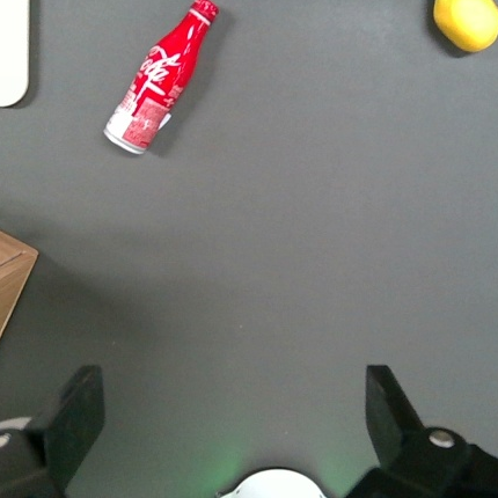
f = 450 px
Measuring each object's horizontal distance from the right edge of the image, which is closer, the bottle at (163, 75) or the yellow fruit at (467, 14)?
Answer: the yellow fruit
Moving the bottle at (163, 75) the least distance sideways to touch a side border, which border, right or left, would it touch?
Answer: left
